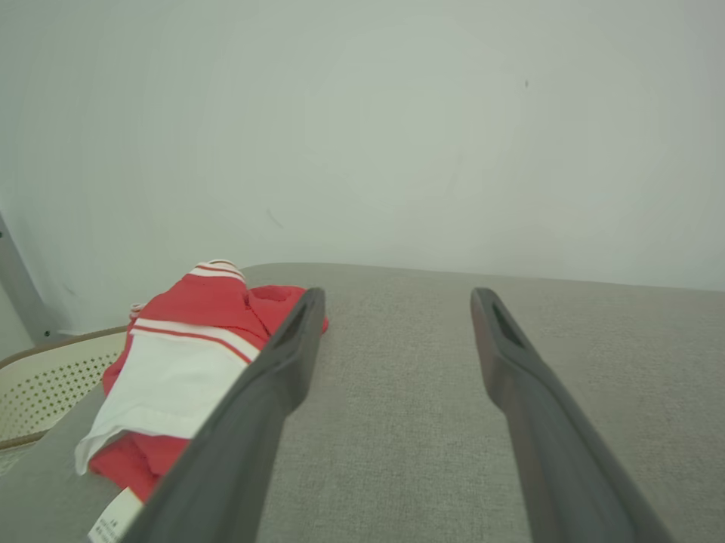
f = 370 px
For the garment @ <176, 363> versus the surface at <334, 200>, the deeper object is the surface at <334, 200>.
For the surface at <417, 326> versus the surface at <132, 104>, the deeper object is the surface at <132, 104>.
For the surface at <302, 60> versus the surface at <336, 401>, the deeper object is the surface at <302, 60>.
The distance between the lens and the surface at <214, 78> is 55.5 centimeters.
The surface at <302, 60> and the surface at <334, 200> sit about 20.1 centimeters from each other.
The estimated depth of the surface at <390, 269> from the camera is 48.8 centimeters.
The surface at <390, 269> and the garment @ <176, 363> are 28.4 centimeters apart.
